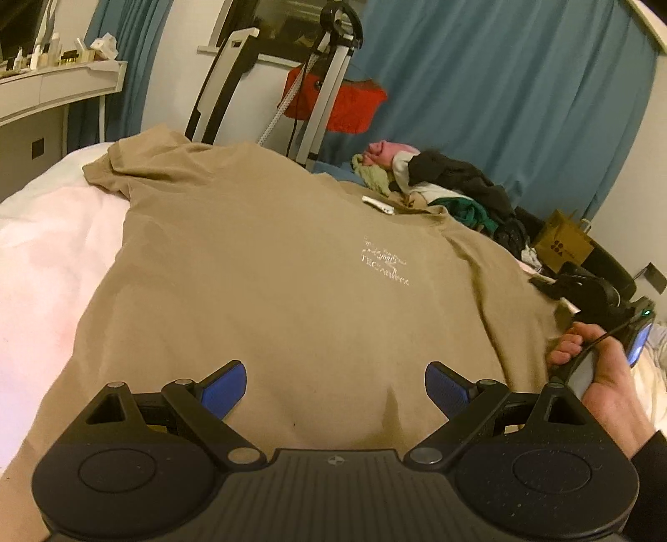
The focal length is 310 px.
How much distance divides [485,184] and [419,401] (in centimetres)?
109.3

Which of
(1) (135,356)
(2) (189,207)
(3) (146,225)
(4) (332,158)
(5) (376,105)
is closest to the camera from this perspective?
(1) (135,356)

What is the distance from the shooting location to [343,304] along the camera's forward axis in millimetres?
240

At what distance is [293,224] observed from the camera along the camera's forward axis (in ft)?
0.968

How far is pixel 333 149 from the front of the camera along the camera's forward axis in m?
1.261

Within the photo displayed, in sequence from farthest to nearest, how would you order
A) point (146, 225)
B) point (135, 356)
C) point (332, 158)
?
point (332, 158), point (146, 225), point (135, 356)

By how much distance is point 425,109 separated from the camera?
1.203 meters

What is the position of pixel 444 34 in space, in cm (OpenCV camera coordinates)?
(47.3, -112.4, 95.7)

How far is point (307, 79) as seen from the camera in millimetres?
782

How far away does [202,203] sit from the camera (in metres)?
0.270

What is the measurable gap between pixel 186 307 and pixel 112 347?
58 mm

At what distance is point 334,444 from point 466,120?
4.936 feet

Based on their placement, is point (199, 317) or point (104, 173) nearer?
point (199, 317)

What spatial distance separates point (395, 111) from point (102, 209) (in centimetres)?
131.3

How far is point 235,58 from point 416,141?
0.900 meters

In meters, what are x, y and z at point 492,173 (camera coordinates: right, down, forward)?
(0.771, -0.573, 1.329)

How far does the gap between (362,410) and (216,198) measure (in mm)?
238

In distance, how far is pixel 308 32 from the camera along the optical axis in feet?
3.673

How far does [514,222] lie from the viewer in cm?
108.4

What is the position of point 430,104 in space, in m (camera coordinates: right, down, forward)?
(0.423, -0.841, 1.183)

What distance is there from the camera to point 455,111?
119.4 centimetres

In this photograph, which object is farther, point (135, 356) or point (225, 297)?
point (225, 297)
